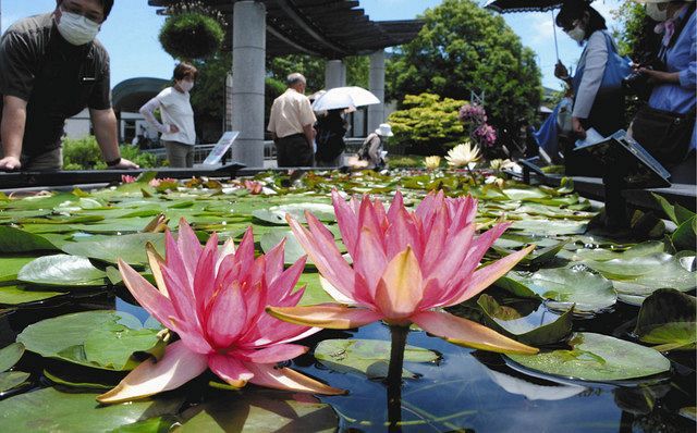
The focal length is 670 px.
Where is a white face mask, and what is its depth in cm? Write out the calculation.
Pixel: (77, 28)
Opposite edges: (59, 22), (96, 36)
Span in the image = sqrt((96 - 59)**2 + (36 - 22)**2) = 40 px
Actual span ~ 17.7 cm
Depth = focal length * actual span / span in the image = 670 * 17.7 / 40 = 296.5 cm
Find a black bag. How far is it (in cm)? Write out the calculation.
Pixel: (663, 133)
Opposite edges: (633, 121), (688, 144)
Span in the image = sqrt((688 - 633)**2 + (144 - 121)**2) = 60 px
Actual span ~ 25.7 cm
Depth = focal length * actual span / span in the image = 670 * 25.7 / 60 = 287.0 cm
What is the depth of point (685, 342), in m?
1.280
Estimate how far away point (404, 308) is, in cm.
115.1
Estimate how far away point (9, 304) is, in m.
1.430
